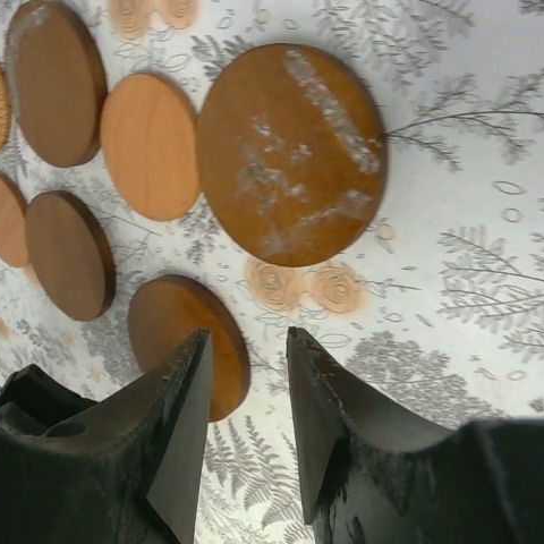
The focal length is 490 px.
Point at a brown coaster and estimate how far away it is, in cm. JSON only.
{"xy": [291, 147], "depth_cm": 23.6}
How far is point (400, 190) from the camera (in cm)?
22.2
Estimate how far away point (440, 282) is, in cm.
22.5
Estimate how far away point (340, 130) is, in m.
0.22
